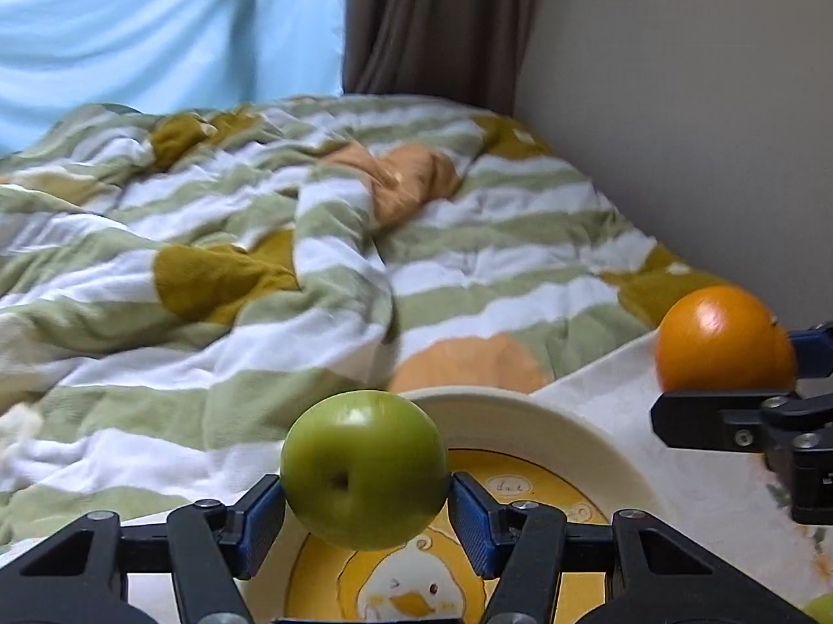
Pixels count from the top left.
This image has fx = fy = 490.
The spot occupied by the large green apple located at (361, 461) is where the orange fruit located at (719, 339) needs to end up; what move in the camera's left/right, up/down and forward/back directions gets it there? -> 0.101 m left, 0.032 m down and 0.010 m forward
I'm curious, is the large green apple narrower than 0.1 m? (yes/no) -> yes
